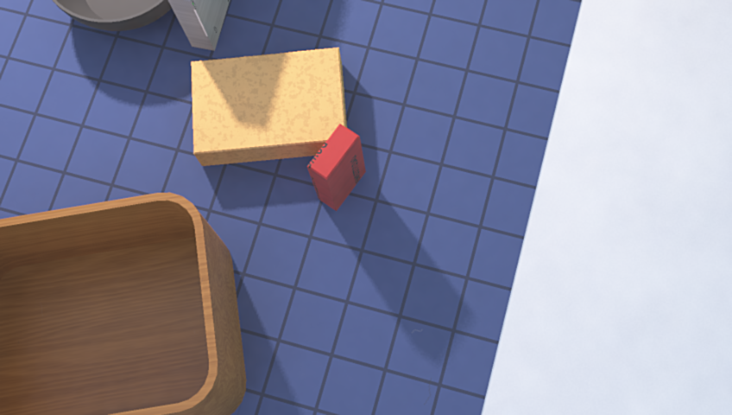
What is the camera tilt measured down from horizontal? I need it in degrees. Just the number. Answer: 73
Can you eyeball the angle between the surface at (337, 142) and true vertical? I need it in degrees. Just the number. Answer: 90
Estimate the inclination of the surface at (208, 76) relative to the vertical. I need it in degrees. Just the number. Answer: 90
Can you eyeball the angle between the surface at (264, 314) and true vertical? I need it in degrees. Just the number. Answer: 90
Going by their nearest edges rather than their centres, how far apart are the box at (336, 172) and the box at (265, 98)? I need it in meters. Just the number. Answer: 0.005
